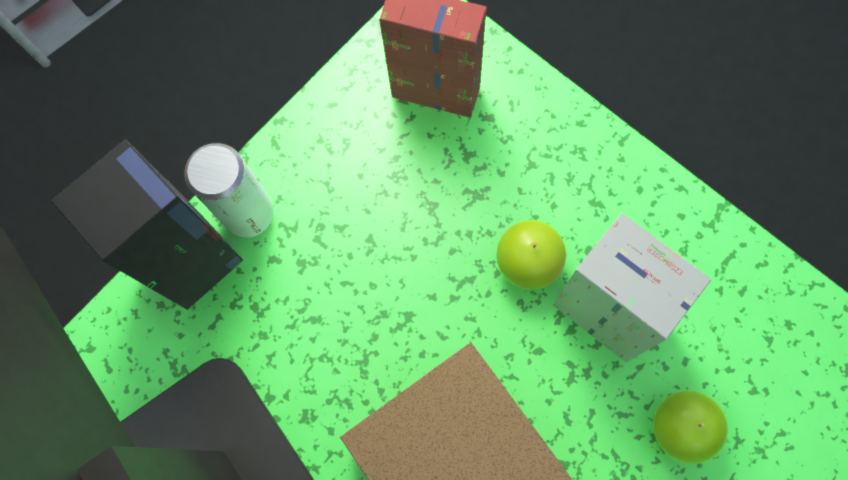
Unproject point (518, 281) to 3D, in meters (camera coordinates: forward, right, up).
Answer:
(0.787, 0.090, -0.039)

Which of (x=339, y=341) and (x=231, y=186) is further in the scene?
(x=339, y=341)

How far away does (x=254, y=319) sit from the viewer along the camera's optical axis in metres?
0.827

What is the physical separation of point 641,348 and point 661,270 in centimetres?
9.1

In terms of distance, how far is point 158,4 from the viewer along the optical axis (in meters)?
1.970

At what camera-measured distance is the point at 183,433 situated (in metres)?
0.791

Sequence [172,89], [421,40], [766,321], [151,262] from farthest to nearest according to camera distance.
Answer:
[172,89] → [766,321] → [421,40] → [151,262]

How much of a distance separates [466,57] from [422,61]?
0.052 metres

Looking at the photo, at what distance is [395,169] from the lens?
2.833 ft

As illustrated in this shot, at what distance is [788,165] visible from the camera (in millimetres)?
1818

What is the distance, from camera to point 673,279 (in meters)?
0.665

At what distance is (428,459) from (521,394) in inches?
5.59

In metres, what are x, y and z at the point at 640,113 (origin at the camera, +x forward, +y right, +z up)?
(1.860, 0.485, 0.284)

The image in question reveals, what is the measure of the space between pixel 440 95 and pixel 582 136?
0.510ft

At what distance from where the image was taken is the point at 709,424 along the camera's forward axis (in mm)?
730

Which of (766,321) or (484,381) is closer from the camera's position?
(484,381)

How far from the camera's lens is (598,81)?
6.179 ft

